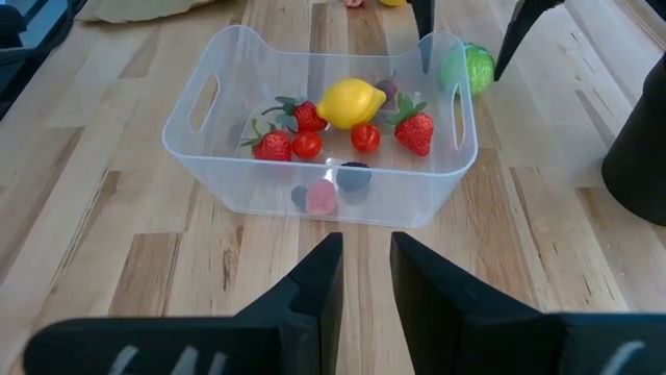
Between the tupperware at x=323, y=198 and the lemon at x=351, y=102, the more distant from the lens is the lemon.
The lemon at x=351, y=102 and the tupperware at x=323, y=198 sit about 8.8 cm from each other.
The straight-line distance between the point at x=226, y=150 and the point at x=500, y=244 is 23.9 cm.
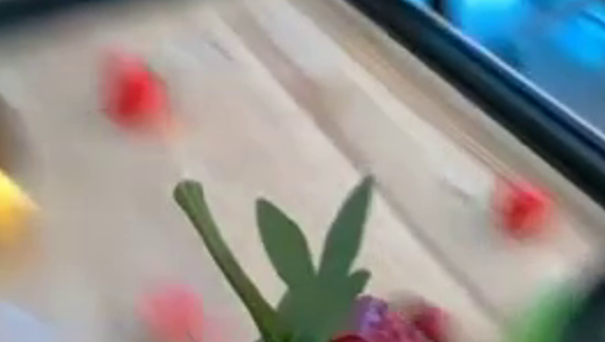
Between the point at x=368, y=306 and the point at x=278, y=109, the more distant from the lens is the point at x=278, y=109.
The point at x=370, y=320 and the point at x=278, y=109 sit about 41.8 cm from each other.
The straight-line distance between the point at x=308, y=10 and the point at x=49, y=155 is 24.9 cm.
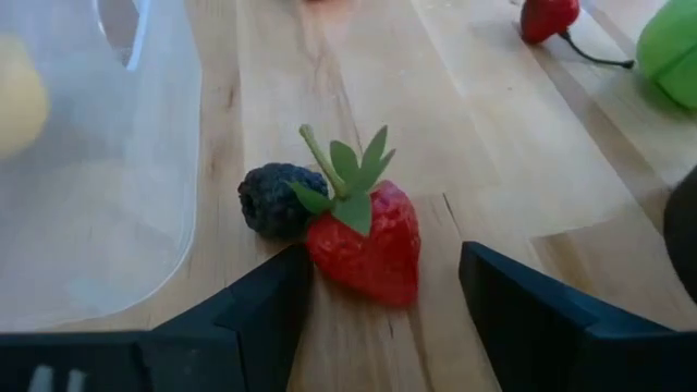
Between the point at x=180, y=181 and the strawberry at x=365, y=242, the more distant from the lens is the point at x=180, y=181.
The strawberry at x=365, y=242 and the point at x=180, y=181 sit about 7.4 cm from each other.
The straight-line distance between the point at x=581, y=286 and the point at x=94, y=171 is 16.8 cm.
